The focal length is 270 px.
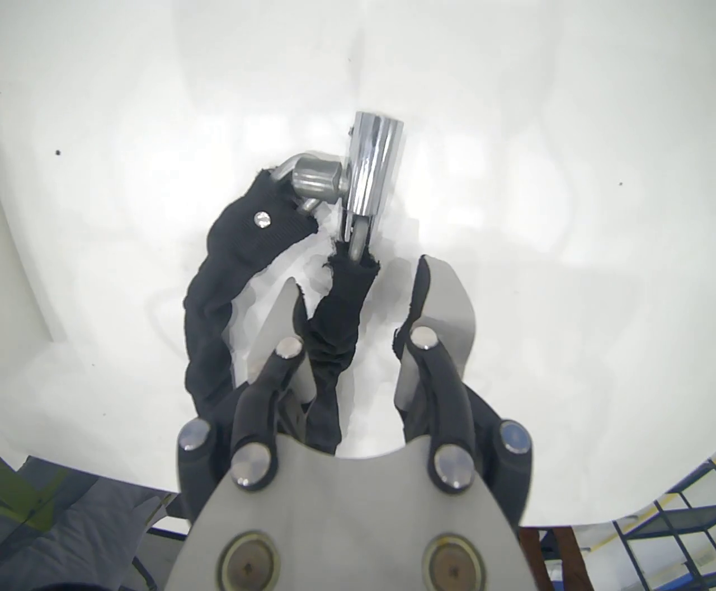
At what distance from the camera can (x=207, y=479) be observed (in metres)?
0.060

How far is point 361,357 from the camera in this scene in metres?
0.163

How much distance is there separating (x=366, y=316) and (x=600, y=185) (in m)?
0.120

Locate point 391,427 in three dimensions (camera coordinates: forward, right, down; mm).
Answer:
(195, 25, 105)

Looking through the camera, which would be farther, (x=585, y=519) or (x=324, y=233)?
(x=585, y=519)

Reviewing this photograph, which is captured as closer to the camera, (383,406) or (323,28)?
(323,28)

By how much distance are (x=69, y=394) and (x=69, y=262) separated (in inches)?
5.84

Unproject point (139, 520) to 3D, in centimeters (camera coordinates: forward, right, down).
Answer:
(62.4, -56.5, 60.9)

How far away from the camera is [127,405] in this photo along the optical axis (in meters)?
0.206

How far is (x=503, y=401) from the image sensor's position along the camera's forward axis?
0.569ft

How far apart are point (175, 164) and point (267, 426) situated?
0.375ft

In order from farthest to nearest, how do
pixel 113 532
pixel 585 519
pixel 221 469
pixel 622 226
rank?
1. pixel 113 532
2. pixel 585 519
3. pixel 622 226
4. pixel 221 469

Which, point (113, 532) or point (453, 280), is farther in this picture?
point (113, 532)

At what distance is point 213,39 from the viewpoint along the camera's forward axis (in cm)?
9.0

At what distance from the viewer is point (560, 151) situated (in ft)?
0.333

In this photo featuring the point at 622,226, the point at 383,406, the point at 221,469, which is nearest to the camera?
the point at 221,469

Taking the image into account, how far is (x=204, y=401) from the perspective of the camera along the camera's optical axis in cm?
15.1

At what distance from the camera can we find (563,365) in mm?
155

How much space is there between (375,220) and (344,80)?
0.054 meters

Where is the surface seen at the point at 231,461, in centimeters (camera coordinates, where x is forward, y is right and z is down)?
(6.1, -3.0, 4.2)

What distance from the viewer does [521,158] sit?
0.341 feet

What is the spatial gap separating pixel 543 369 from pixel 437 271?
0.109 meters

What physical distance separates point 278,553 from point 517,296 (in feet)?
0.451
